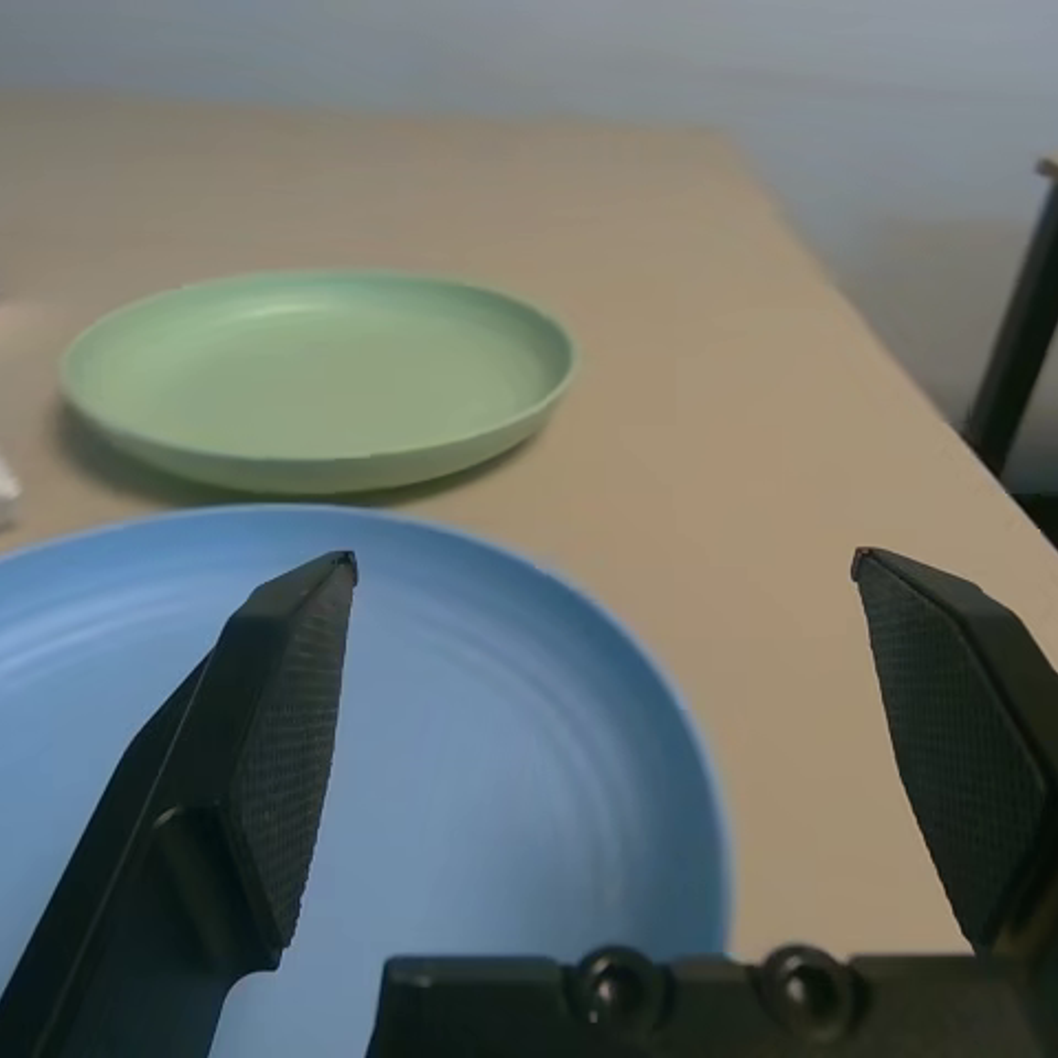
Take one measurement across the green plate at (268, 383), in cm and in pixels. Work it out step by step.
Actual size ≈ 18.8 cm
Opposite edges: (62, 383), (567, 383)
Apparent size = 567 − 62 = 505 px
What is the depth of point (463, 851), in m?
0.185
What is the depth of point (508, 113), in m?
1.045
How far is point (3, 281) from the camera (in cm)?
46.1
